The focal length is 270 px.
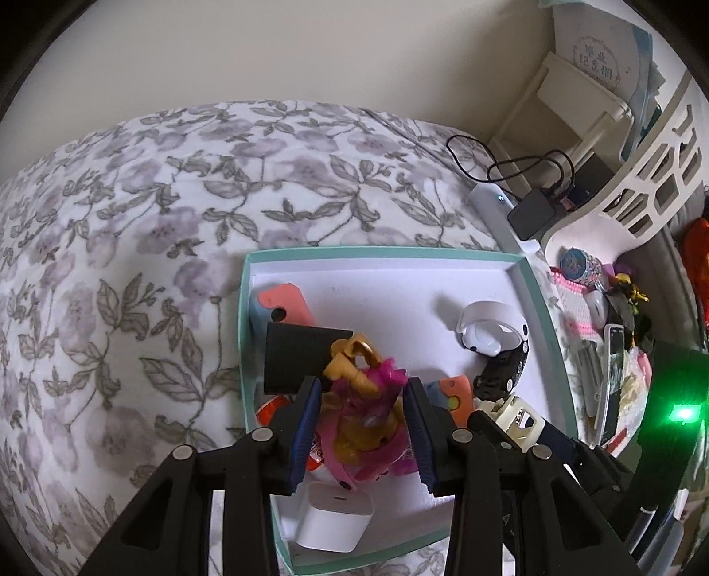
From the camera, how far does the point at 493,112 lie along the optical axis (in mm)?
411

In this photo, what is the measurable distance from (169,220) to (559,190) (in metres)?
0.41

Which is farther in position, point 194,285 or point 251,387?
point 194,285

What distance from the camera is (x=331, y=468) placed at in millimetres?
136

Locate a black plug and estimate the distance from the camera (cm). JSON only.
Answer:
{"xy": [301, 359], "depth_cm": 14.5}

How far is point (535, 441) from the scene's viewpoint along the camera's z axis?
0.489ft

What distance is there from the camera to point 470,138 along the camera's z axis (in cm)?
42.6

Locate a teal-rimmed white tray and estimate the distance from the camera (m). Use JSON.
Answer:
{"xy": [539, 310], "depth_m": 0.254}

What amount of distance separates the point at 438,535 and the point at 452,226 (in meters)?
0.31

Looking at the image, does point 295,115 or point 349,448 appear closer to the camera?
point 349,448

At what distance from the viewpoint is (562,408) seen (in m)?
0.22

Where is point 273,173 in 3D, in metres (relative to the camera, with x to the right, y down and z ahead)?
(-0.093, -0.151, 0.258)

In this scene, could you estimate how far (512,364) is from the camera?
0.659ft

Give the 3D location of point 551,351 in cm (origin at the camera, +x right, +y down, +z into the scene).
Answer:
(20.7, 4.3, 23.8)

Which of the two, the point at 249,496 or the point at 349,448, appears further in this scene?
the point at 349,448

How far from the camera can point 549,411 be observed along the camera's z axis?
22.8cm

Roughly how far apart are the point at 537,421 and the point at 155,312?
30.8 cm

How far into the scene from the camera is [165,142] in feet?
0.81

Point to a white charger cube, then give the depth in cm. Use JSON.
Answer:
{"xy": [333, 523], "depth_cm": 12.0}

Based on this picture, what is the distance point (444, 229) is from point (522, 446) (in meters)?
0.23
